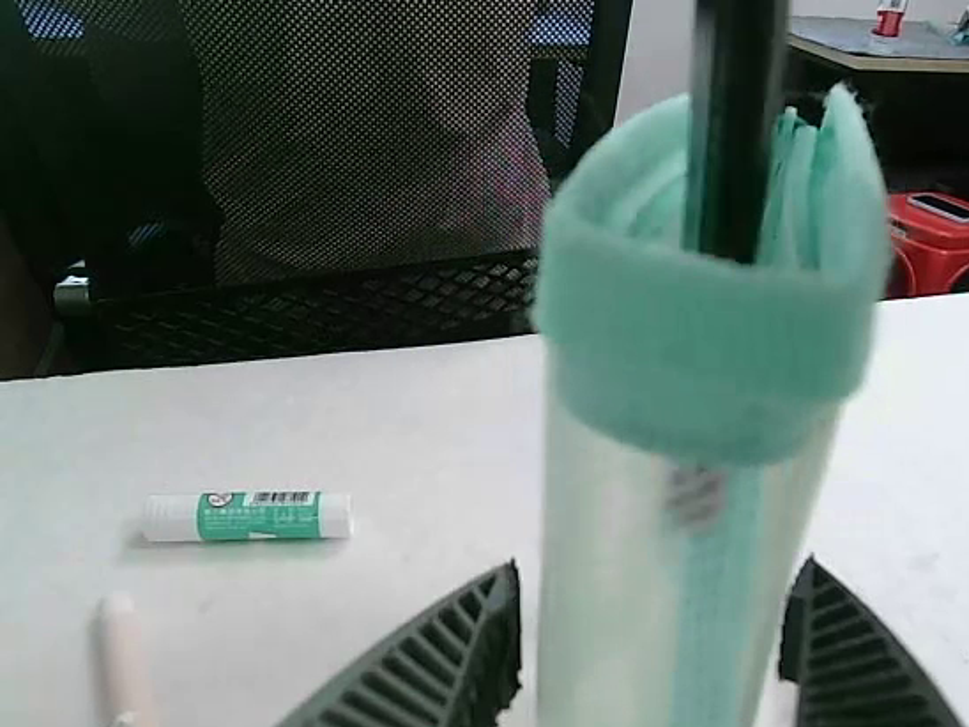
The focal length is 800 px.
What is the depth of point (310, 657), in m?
0.29
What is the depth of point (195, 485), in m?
0.36
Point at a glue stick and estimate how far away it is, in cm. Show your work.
Position in the image: (206, 517)
Edge pixels: (143, 518), (350, 513)
Span in pixels = √((350 - 143)² + (518 - 513)²) = 207 px
True span ≈ 8.2 cm
Depth = focal length × true span / span in pixels = 800 × 8.2 / 207 = 31.7 cm
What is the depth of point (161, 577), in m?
0.32
